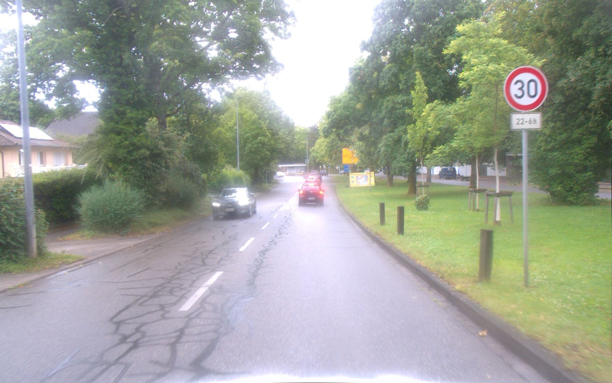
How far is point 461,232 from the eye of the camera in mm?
14227

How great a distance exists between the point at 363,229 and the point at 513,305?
12154mm

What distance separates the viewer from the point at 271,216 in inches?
973

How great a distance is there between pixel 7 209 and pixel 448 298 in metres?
8.90

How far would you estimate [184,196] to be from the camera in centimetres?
2550

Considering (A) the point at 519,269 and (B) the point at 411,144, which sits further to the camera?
(B) the point at 411,144

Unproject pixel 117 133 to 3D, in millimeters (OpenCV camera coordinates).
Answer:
(-6943, -1866, 18446)

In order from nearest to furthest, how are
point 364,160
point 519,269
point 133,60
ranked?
point 519,269, point 133,60, point 364,160

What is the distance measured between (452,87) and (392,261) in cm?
3164

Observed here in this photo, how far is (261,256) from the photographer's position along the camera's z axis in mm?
11159

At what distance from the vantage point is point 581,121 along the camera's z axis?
24.7m

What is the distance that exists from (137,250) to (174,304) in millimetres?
7706

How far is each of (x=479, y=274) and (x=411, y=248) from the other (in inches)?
129

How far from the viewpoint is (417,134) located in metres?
32.1

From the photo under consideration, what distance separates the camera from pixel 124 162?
1867 centimetres

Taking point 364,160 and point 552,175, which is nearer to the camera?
point 552,175

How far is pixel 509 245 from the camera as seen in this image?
11.6m

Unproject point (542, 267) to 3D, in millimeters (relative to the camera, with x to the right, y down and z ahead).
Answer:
(3957, 1283, 8778)

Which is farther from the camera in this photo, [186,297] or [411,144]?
[411,144]

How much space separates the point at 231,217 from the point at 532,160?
49.7 ft

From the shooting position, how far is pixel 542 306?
5.87 m

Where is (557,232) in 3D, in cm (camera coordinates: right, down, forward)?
(673, 114, 1408)

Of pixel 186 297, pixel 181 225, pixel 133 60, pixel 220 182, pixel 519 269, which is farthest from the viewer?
pixel 220 182
